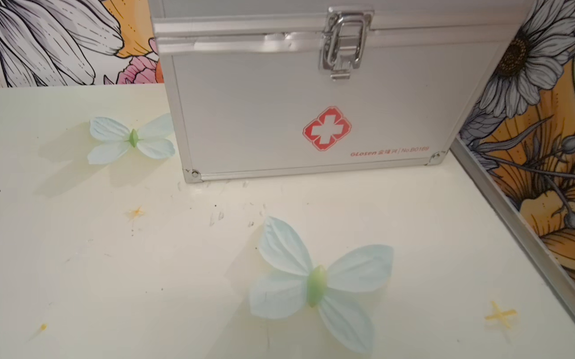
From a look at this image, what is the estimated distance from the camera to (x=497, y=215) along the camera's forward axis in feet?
0.902

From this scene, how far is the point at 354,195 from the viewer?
10.89 inches

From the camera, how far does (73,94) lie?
0.365 m

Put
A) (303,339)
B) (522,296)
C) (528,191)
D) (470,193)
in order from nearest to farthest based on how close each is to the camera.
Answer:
(303,339) < (522,296) < (470,193) < (528,191)

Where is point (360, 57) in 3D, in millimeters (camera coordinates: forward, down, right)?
(235, -81, 51)

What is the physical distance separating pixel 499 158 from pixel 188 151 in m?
0.330

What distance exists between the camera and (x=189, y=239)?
0.751 feet

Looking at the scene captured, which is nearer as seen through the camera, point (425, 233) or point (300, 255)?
point (300, 255)

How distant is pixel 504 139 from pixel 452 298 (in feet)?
0.707

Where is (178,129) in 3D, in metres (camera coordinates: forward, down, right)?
(0.239, -0.037, -0.090)

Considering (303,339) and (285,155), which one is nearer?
(303,339)

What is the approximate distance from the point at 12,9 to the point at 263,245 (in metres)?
0.394

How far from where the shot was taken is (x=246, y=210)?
25.3 centimetres

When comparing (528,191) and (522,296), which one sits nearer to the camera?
(522,296)

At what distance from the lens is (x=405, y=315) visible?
7.98 inches

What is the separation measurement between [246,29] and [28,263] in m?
0.228

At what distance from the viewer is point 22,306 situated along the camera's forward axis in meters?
0.180

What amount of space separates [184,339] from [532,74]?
386 mm

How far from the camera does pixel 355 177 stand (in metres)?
0.290

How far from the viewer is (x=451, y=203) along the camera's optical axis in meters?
0.276

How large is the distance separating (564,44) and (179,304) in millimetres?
381

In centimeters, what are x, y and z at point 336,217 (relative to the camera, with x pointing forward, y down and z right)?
(25.7, 3.2, 3.9)

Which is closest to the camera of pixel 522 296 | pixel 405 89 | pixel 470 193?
pixel 522 296
